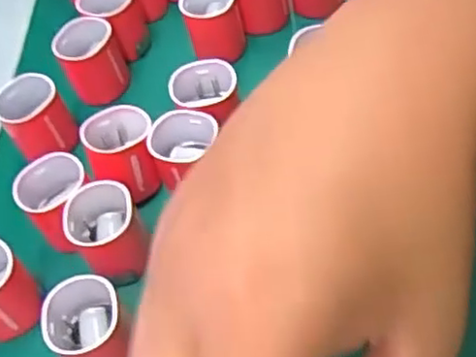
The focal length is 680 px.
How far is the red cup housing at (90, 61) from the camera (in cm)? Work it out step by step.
Opposite edges: (70, 20), (116, 100)
Real size ≈ 4.8 cm
Apparent size = √((116 - 70)² + (100 - 20)²) = 92 px
Depth = focal length · real size / apparent size = 680 · 4.8 / 92 = 35.5 cm
